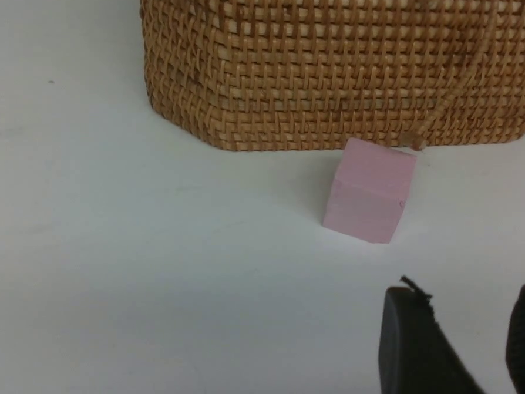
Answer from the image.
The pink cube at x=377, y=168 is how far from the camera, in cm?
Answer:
25cm
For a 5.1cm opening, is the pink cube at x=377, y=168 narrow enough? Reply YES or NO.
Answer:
YES
